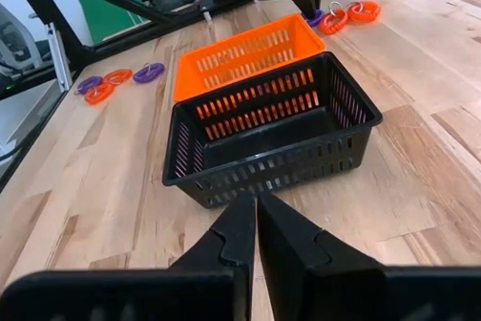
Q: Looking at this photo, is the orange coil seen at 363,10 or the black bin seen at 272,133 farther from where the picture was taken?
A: orange coil
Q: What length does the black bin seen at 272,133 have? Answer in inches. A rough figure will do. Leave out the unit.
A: 6
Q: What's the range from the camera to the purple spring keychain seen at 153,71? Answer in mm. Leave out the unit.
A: 531
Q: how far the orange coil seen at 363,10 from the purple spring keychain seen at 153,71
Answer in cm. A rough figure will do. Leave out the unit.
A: 34
